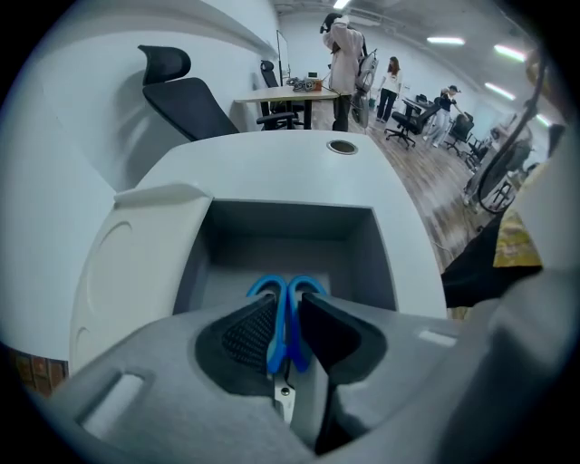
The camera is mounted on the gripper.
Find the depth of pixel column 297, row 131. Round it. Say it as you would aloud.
thirty centimetres
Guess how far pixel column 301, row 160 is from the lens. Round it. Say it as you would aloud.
twenty-two centimetres
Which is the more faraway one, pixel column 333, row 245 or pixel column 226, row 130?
pixel column 226, row 130
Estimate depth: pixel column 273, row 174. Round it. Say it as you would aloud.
twenty-one centimetres
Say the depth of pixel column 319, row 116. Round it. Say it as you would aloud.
two hundred fifty centimetres
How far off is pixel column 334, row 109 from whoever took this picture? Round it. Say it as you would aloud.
one hundred twenty centimetres
